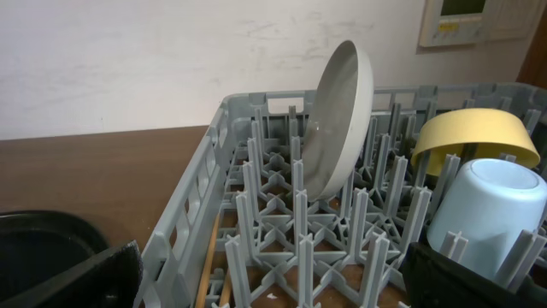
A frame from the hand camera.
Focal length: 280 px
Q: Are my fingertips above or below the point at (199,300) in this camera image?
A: above
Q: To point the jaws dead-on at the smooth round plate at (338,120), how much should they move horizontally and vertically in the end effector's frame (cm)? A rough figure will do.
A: 8 to the right and 3 down
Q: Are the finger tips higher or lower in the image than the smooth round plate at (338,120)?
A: lower
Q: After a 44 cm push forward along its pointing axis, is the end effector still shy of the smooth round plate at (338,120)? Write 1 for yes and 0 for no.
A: 0
